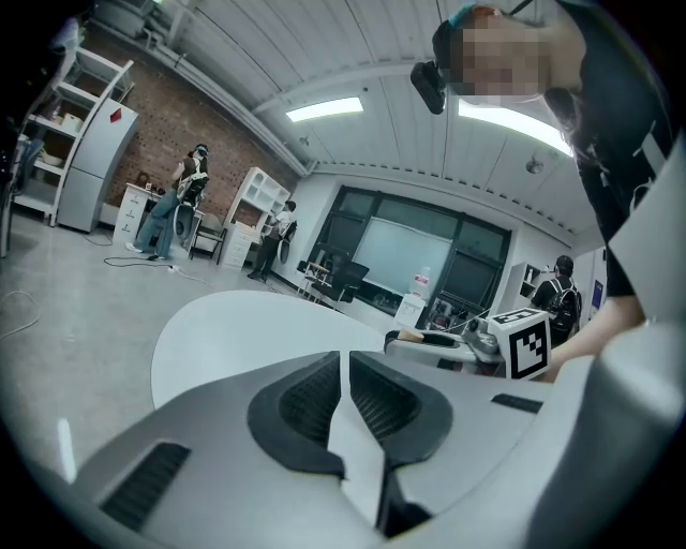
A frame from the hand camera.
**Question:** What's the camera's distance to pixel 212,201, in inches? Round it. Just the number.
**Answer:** 89

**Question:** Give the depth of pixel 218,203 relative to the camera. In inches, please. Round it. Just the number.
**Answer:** 93

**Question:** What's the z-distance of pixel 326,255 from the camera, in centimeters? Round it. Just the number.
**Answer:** 346

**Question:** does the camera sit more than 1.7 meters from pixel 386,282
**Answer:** yes

